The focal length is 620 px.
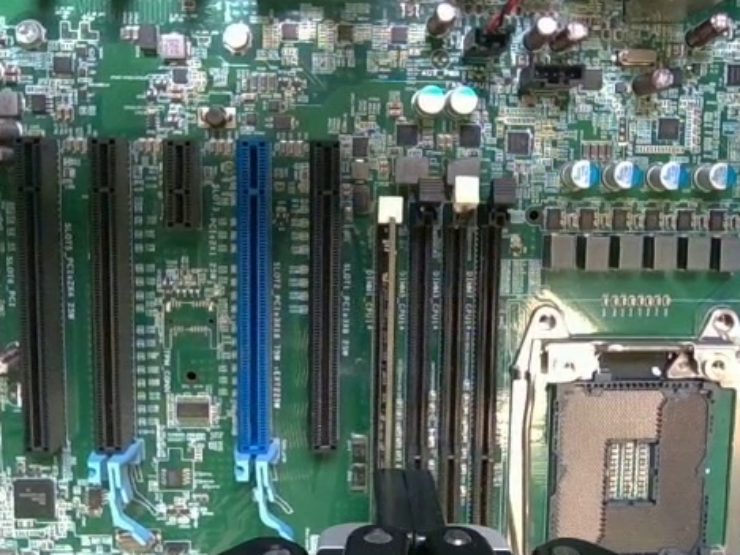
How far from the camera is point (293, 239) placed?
187 millimetres

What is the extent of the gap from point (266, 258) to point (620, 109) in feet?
0.382

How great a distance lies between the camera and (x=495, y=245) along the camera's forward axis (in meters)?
0.187

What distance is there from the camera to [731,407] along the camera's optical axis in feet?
0.662

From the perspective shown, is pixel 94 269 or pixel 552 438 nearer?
pixel 94 269

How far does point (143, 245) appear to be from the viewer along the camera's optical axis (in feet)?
0.604

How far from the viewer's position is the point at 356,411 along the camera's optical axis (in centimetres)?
19.4

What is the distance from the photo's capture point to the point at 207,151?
182 mm

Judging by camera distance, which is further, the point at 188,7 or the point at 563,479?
the point at 563,479

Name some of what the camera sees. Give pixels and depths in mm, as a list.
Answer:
- empty socket (626, 460): 201 mm

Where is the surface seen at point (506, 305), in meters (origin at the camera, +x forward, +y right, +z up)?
(0.194, 0.042, -0.009)

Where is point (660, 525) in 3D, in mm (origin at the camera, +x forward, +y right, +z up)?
(203, 93, -80)

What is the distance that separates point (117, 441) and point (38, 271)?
0.054 m

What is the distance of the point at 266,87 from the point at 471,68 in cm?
6.2

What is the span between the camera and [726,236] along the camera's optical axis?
191 millimetres

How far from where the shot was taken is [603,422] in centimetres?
19.8

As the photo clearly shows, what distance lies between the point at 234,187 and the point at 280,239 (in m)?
0.021
